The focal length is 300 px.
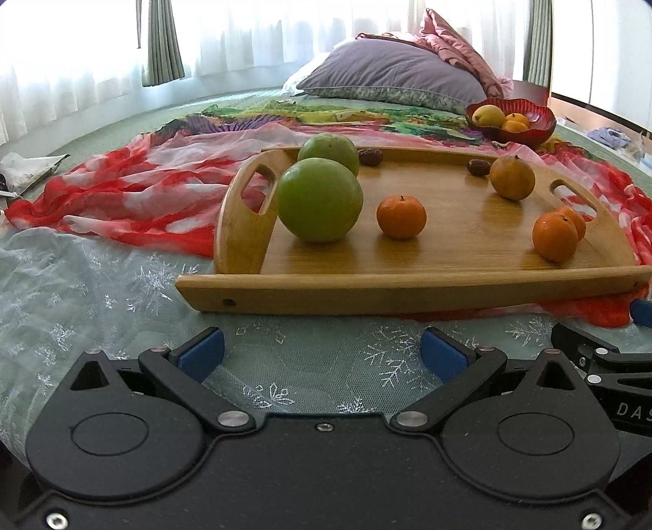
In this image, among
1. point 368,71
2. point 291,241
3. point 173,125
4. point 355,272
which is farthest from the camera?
point 368,71

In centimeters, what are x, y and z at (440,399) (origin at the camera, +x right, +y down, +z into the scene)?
(2.9, 3.5, 6.5)

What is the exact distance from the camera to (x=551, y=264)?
0.615ft

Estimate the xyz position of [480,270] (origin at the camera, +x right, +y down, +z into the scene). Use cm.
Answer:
(10.6, 0.9, 18.8)

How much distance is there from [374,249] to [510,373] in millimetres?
141

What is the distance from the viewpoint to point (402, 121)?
0.572m

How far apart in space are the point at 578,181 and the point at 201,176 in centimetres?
53.8

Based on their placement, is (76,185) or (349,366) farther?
(76,185)

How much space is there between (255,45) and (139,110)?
0.750 metres

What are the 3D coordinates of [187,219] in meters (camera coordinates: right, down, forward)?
(-0.126, -0.034, 0.259)

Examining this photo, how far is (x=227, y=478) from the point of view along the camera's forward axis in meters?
0.042

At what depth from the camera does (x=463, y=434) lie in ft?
0.167

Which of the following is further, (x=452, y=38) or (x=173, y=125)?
(x=452, y=38)

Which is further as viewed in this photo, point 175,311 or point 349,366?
point 175,311

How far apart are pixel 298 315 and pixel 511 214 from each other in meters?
0.222

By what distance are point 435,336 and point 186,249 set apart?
190mm

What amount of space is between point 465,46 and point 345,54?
0.482m

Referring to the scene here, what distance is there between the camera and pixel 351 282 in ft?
0.504

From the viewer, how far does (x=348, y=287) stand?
153mm

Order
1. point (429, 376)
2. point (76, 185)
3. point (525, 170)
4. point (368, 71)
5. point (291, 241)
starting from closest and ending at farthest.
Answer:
1. point (429, 376)
2. point (291, 241)
3. point (525, 170)
4. point (76, 185)
5. point (368, 71)

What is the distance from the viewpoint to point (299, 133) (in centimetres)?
46.0

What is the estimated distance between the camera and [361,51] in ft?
2.976

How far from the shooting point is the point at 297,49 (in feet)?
4.520
